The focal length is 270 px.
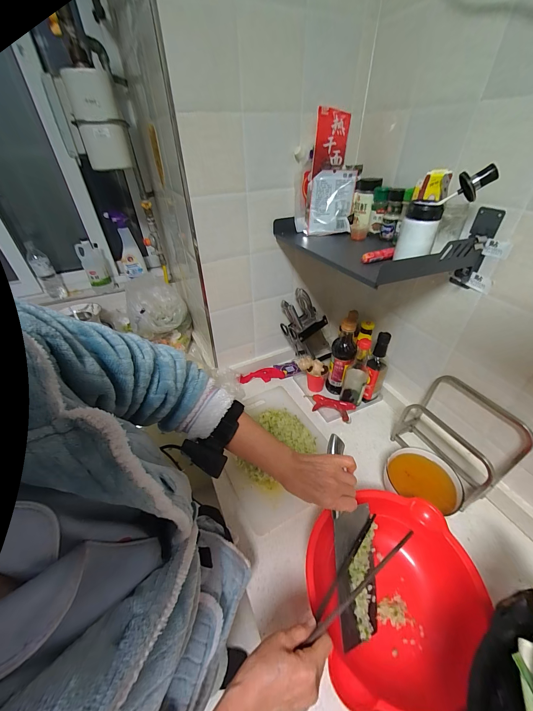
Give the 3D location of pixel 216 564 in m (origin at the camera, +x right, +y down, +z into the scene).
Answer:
(-0.078, 0.323, 0.424)

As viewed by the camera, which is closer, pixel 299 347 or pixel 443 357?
pixel 443 357

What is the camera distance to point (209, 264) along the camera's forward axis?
73.5 cm

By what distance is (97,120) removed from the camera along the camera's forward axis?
76.9 cm

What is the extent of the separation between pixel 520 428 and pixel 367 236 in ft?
1.809

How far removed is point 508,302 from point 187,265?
3.864 feet

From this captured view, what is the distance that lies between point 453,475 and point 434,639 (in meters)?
0.298

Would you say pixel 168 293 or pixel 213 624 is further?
pixel 168 293

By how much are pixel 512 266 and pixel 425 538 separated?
545mm

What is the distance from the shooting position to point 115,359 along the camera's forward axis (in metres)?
0.289

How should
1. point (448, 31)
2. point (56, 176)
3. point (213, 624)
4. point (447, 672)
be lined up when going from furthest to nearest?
point (56, 176), point (448, 31), point (447, 672), point (213, 624)

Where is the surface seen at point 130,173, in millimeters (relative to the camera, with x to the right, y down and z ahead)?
(-458, -612, 920)

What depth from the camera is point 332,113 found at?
2.253 feet

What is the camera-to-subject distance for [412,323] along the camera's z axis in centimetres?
73.5

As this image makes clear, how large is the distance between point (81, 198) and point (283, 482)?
1.253m

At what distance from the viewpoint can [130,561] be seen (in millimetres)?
242

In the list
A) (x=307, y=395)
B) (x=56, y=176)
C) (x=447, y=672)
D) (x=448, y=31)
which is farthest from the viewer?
(x=56, y=176)

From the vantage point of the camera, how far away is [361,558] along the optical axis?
0.436 metres

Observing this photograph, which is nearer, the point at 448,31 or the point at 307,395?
the point at 448,31

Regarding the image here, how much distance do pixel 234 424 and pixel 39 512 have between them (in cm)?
25.3

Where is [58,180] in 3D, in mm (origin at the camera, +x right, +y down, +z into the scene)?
(-775, -655, 1020)

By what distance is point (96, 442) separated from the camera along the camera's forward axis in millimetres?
172

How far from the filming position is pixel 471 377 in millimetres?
627
